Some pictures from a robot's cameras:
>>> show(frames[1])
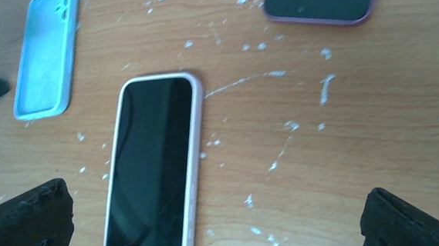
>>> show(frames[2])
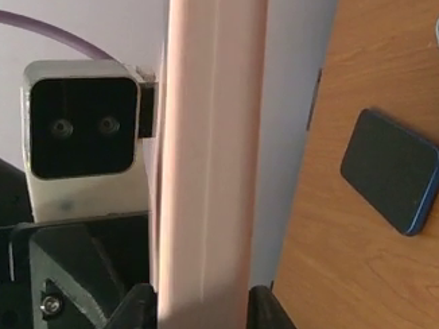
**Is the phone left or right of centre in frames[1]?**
left

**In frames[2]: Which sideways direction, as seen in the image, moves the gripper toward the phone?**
right

